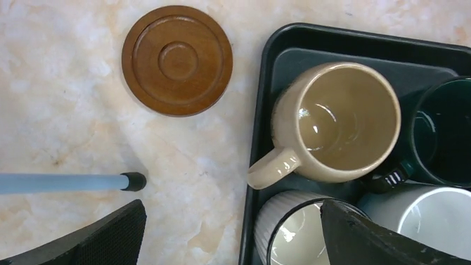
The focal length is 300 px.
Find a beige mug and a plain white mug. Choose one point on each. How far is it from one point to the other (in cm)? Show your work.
Beige mug: at (336, 117), depth: about 29.9 cm
Plain white mug: at (439, 216), depth: about 28.1 cm
Offset in the image plane: about 13.1 cm
Depth offset = 29.9 - 28.1 = 1.8 cm
Straight-line distance = sqrt(offset in the image plane^2 + depth offset^2) = sqrt(13.1^2 + 1.8^2) = 13.2 cm
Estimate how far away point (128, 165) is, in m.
0.310
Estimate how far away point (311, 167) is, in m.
0.237
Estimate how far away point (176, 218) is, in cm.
31.4
